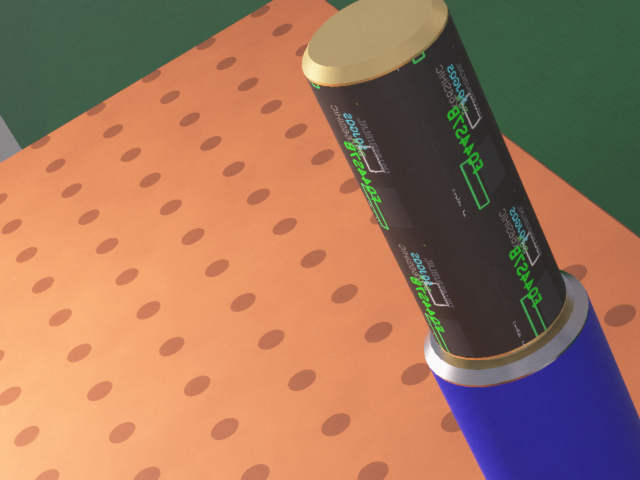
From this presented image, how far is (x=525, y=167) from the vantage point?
115.9cm

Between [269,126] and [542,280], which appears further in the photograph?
[269,126]

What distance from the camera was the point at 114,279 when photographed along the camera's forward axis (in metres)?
1.266

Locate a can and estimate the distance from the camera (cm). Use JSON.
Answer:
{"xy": [436, 174], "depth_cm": 56.6}

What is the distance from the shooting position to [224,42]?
4.963 ft

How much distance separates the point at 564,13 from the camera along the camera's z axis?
2.792 m

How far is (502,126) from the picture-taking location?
8.517 feet

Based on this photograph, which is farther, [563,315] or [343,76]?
[563,315]

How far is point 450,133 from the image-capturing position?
22.08 inches

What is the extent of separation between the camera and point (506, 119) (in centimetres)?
260.7

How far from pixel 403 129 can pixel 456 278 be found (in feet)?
0.212

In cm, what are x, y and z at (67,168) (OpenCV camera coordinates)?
(-21.7, -6.1, 144.3)

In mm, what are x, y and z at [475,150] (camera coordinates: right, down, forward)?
(53, -30, 569)

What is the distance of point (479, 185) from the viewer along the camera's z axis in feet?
1.883

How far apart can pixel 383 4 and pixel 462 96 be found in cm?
4.3

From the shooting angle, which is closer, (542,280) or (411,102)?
(411,102)

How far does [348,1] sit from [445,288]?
2.607 m

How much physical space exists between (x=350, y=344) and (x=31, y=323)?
0.984 ft
